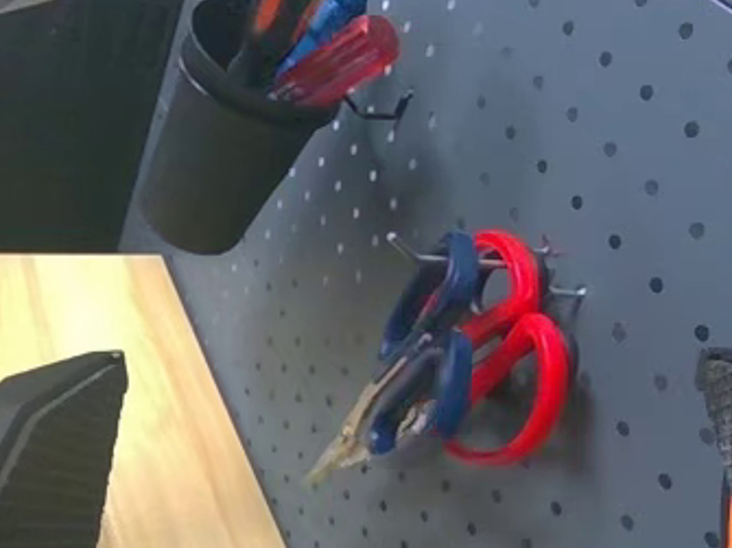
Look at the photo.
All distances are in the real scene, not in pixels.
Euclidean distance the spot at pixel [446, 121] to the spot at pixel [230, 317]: 287 millimetres
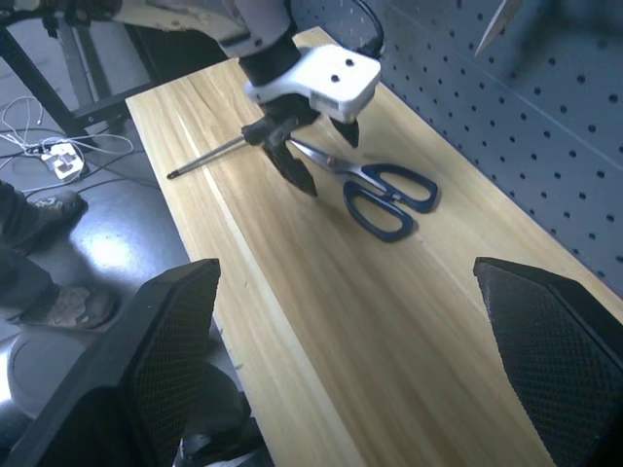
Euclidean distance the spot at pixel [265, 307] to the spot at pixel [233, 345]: 42 millimetres
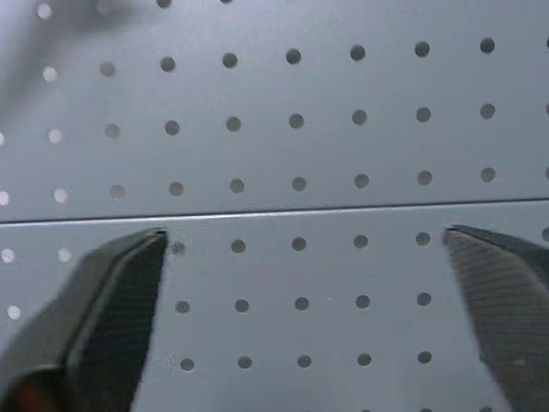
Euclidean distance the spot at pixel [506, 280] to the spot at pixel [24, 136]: 193 millimetres
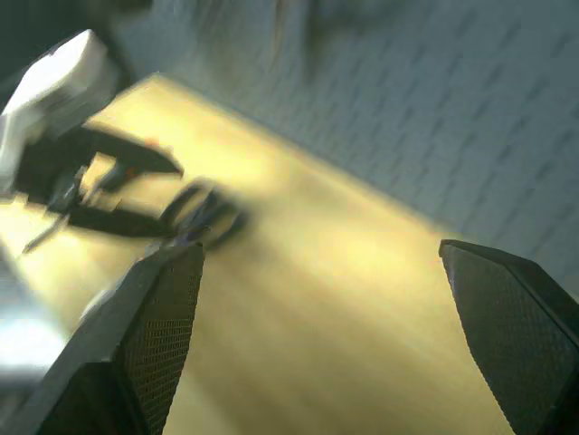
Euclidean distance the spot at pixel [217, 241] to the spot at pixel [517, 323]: 306 millimetres
